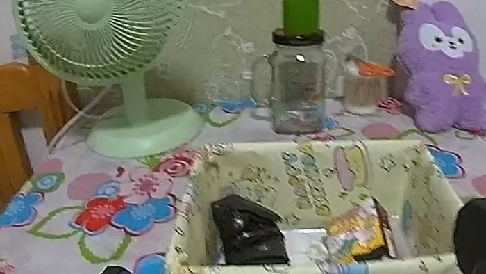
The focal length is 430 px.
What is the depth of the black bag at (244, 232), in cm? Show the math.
Physical size ~ 5.1 cm
Edges: (218, 238), (279, 225)
Apparent size = sqrt((279 - 218)**2 + (238 - 225)**2) = 62 px
Distance from the camera = focal length * physical size / apparent size = 430 * 5.1 / 62 = 35.4 cm
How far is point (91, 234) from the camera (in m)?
0.402
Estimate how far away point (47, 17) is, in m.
0.413
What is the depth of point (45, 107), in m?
0.643
